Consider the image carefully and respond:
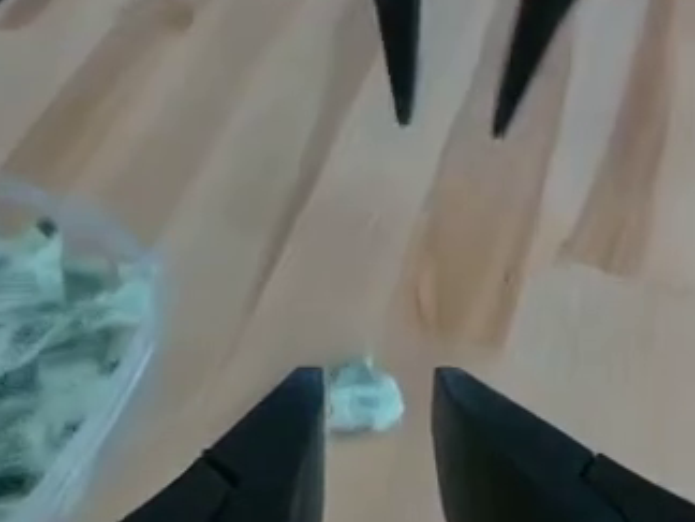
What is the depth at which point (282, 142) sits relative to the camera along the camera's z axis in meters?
0.294

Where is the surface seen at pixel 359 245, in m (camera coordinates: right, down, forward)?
(0.004, -0.005, 0.264)

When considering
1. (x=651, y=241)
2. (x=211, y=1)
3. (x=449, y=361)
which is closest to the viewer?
(x=449, y=361)

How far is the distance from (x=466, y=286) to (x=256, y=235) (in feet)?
0.265

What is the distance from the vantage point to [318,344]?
0.788ft

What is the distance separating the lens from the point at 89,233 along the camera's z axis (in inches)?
10.37

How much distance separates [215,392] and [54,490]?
63mm

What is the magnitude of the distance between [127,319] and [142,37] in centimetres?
18.6

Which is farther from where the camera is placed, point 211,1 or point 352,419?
point 211,1

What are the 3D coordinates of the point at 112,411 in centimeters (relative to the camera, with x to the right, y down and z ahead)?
(-6.6, 4.2, 19.4)

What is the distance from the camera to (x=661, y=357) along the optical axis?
24.2cm

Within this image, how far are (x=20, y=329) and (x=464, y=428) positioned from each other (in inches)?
5.97

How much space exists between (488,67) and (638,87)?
0.068 metres

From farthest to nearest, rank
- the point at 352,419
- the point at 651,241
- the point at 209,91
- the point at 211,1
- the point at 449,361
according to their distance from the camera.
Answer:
1. the point at 211,1
2. the point at 209,91
3. the point at 651,241
4. the point at 449,361
5. the point at 352,419

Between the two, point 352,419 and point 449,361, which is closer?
point 352,419

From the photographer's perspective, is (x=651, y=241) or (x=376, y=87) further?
(x=376, y=87)

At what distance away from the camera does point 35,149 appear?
0.287 meters

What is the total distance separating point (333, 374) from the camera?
0.233 metres

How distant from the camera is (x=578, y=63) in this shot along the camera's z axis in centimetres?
32.9

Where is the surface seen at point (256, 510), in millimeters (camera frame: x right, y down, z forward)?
(-8, 23, 63)

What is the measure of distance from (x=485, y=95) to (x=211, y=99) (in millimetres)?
121

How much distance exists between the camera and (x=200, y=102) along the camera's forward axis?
30.6 cm

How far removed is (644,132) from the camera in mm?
305
